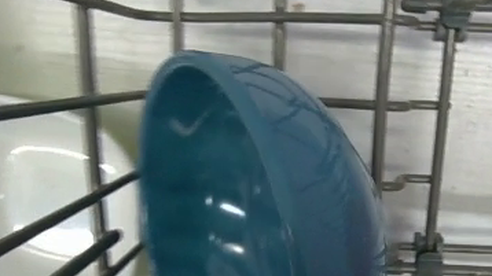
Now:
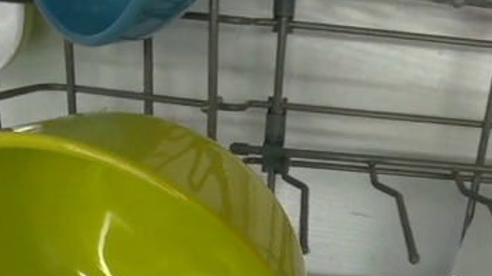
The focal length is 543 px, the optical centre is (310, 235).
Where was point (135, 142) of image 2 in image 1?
moved
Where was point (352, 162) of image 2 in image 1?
out of view
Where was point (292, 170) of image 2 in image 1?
out of view
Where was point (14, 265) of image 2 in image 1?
out of view
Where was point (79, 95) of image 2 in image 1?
out of view
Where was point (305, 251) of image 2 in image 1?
out of view
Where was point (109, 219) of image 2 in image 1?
out of view
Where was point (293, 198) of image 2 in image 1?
out of view
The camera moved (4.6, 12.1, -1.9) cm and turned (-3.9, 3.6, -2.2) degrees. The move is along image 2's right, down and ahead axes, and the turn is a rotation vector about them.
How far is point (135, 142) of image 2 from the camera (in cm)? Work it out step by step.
Same point in image 1: it moved, so can't triangulate
Estimated depth ≈ 11.4 cm
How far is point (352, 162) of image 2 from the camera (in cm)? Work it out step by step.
Same point in image 1: out of view, so can't triangulate
Estimated depth ≈ 30.3 cm
